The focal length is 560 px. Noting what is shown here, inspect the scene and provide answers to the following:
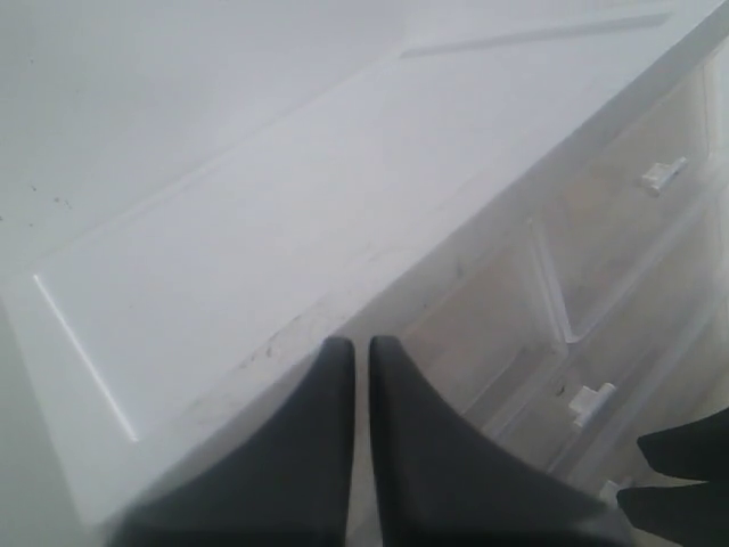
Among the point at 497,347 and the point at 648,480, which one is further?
the point at 648,480

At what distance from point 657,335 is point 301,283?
0.690 ft

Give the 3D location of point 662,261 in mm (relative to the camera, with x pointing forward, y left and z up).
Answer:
(302, -160, -7)

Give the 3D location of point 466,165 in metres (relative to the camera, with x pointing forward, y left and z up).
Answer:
(0.243, -0.045, 0.035)

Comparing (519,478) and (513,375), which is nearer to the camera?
(519,478)

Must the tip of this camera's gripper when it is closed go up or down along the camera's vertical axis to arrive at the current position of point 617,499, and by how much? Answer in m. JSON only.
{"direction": "down", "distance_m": 0.100}

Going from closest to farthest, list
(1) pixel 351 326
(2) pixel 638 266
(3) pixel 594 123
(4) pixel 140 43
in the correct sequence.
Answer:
(1) pixel 351 326 → (3) pixel 594 123 → (2) pixel 638 266 → (4) pixel 140 43

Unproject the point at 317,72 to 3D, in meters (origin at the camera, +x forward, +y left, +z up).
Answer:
(0.417, 0.033, 0.130)

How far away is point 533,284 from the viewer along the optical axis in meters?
0.232

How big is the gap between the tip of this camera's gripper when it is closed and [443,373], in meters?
0.100

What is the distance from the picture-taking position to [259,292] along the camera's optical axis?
0.222 metres

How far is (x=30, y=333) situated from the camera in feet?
0.814

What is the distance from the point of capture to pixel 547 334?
0.799 feet

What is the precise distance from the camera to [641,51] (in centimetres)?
26.5

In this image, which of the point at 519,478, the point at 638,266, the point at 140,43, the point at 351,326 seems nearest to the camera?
the point at 519,478

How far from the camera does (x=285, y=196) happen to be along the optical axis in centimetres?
28.9

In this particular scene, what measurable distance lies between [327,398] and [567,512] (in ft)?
0.137

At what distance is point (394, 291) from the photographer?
0.578ft

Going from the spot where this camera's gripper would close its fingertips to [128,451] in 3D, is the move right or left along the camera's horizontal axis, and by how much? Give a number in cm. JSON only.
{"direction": "left", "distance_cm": 6.5}

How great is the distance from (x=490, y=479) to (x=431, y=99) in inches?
11.60

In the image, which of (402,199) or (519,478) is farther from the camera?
(402,199)

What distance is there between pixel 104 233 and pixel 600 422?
0.290 metres

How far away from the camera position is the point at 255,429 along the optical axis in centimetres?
15.3

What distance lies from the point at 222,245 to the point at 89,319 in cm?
6.5

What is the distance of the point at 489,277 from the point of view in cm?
21.6

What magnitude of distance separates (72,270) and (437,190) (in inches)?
7.87

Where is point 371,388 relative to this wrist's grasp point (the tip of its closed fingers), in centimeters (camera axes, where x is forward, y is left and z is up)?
(-1.8, 0.0, 0.6)
